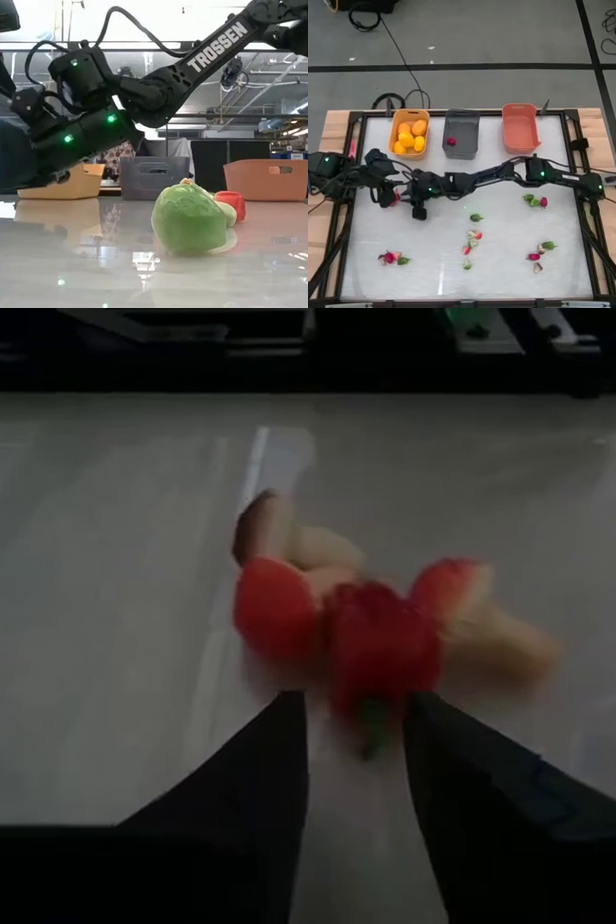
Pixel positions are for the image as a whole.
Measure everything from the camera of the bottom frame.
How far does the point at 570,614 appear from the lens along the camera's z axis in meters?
0.143

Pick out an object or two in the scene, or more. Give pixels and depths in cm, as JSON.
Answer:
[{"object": "red radish", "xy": [382, 647], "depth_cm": 11.4}]

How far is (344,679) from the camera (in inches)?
4.67

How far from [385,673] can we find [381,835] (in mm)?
32

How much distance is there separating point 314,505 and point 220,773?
121mm

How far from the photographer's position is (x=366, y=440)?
20.3 cm

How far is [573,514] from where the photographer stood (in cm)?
17.1

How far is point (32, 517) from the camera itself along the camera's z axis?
0.586ft

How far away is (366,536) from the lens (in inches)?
6.55

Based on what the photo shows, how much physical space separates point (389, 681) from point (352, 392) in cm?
15.5

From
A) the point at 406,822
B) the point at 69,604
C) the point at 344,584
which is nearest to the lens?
the point at 406,822

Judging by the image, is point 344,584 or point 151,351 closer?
point 344,584

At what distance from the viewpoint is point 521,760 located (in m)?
0.075

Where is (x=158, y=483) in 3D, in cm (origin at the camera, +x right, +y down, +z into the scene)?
(-5.1, -4.5, 18.9)

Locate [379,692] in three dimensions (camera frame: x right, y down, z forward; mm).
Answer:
(15, 16, 119)

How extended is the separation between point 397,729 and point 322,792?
0.023 meters

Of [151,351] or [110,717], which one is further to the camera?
[151,351]

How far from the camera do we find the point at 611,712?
0.123 meters
